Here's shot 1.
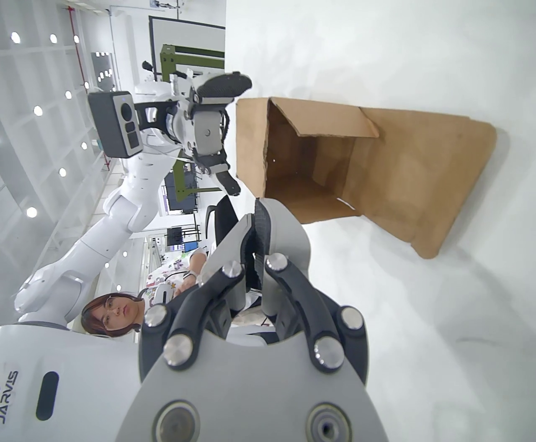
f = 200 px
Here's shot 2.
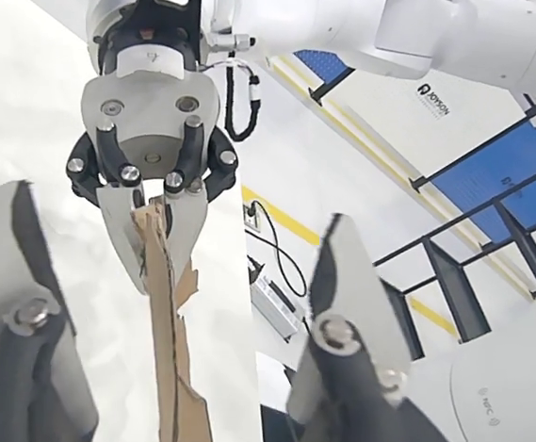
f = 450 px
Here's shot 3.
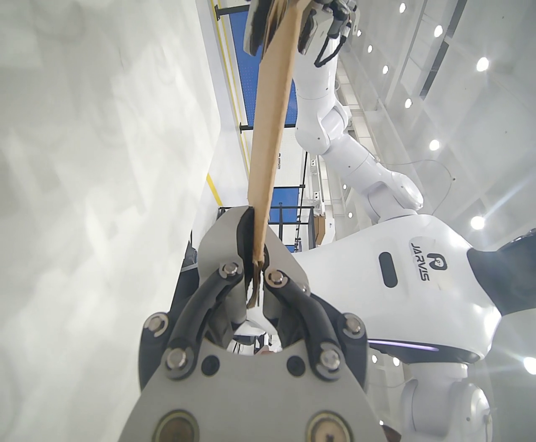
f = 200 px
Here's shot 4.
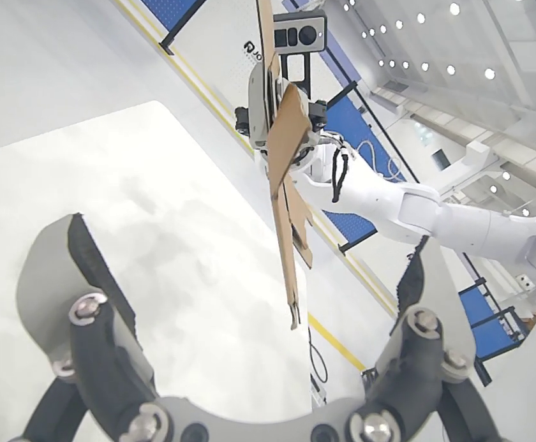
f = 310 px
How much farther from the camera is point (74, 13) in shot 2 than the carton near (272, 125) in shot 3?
1.694 metres
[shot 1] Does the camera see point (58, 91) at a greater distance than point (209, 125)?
yep
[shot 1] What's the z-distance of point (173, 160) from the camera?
about 0.413 metres
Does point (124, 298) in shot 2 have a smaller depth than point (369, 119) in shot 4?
yep
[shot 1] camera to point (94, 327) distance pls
about 0.726 metres
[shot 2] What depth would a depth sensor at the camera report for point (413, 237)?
about 3.400 metres
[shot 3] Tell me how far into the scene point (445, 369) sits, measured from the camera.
about 0.316 metres
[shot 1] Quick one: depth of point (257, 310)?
about 0.906 metres
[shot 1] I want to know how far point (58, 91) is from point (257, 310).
about 6.259 metres
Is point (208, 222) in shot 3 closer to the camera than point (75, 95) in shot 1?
yep
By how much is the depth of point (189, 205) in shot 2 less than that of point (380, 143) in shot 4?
2.870 metres
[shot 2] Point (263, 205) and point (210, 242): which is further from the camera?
point (263, 205)
